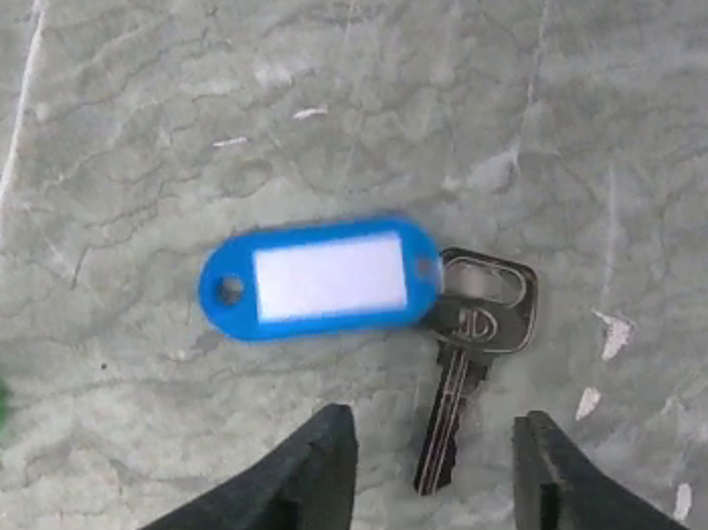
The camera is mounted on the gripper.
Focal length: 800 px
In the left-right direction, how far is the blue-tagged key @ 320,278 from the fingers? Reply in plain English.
26 millimetres left, roughly.
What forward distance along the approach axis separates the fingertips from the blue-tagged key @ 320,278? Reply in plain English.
Approximately 27 millimetres.
